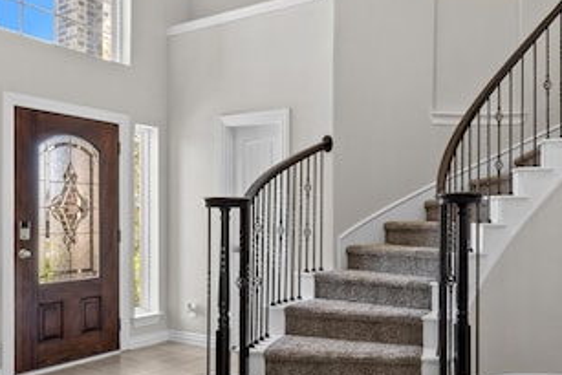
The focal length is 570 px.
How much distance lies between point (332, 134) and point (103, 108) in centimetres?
207

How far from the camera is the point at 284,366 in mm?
3416

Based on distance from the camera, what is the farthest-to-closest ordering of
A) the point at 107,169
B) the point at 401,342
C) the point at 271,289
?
the point at 107,169 → the point at 271,289 → the point at 401,342

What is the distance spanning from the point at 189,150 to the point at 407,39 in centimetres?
230

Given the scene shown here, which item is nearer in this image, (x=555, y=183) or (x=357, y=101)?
(x=555, y=183)

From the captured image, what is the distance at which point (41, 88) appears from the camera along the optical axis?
480cm

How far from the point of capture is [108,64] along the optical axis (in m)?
5.35

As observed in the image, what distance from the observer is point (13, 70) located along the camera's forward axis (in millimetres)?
4625

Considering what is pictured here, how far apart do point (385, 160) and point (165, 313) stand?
2645 mm

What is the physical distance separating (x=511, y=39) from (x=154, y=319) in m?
4.18

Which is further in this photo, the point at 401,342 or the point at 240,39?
the point at 240,39

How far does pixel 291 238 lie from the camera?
179 inches

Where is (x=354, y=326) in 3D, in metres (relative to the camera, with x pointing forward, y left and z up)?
(3.64, -0.48, -0.90)

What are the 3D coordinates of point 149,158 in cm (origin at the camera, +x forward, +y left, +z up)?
(577, 127, 28)

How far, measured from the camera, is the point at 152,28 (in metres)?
5.78

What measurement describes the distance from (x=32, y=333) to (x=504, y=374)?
3.57 meters

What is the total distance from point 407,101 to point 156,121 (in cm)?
244

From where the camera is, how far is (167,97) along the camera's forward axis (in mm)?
5870

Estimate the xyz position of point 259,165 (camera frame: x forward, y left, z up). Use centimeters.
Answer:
(532, 19, 19)

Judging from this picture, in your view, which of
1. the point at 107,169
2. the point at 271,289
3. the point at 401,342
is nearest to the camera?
the point at 401,342

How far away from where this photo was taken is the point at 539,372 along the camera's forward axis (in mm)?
3748

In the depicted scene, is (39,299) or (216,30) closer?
(39,299)

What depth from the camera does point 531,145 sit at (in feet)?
15.8
